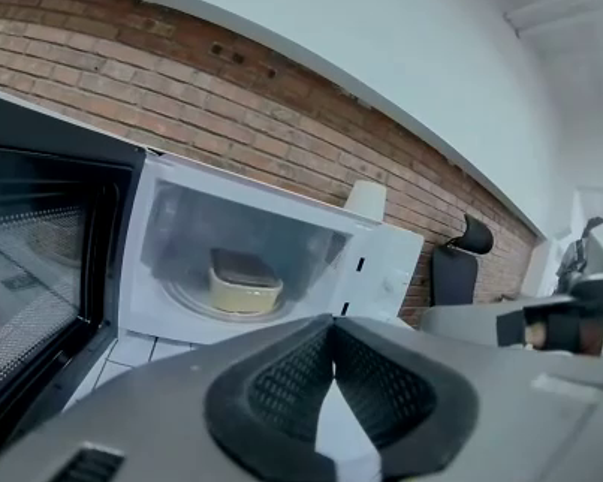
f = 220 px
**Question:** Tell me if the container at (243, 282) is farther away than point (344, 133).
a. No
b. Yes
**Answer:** a. No

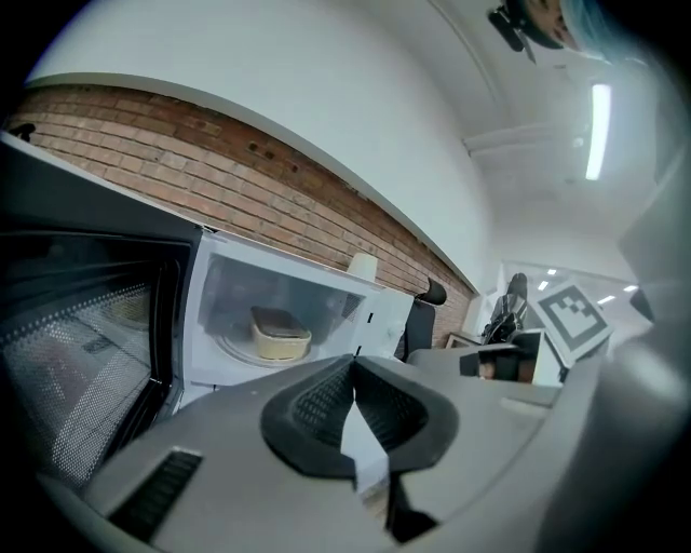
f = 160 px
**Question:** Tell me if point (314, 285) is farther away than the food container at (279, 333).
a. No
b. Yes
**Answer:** b. Yes

